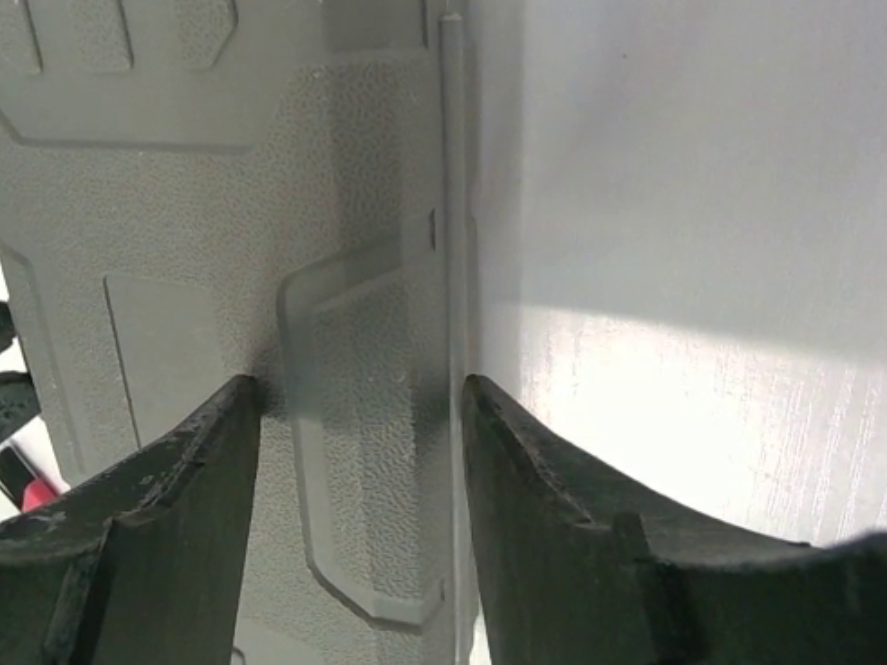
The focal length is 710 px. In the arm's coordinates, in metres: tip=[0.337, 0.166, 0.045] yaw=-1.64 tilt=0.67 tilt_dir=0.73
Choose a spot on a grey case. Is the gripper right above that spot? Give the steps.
Grey case: at (212, 111)
Spot straight below the gripper: (359, 388)
Offset right in the image: about -0.025 m
Offset up in the image: about 0.056 m
Image right, in the arm's axes = (cos(yaw), sin(yaw)) = (cos(-1.64), sin(-1.64)) = (-0.069, -0.998)
Image up, in the arm's axes = (-sin(yaw), cos(yaw)) = (0.998, -0.069)
Move = offset right * image right + offset up * image up = -0.025 * (-0.069, -0.998) + 0.056 * (0.998, -0.069) = (0.058, 0.021) m
Target = tip + move = (0.337, 0.166) + (0.058, 0.021) = (0.395, 0.187) m
Distance to move = sqrt(0.058^2 + 0.021^2) = 0.062 m
Lined up (within 0.02 m)? 0.062 >= 0.02, so no
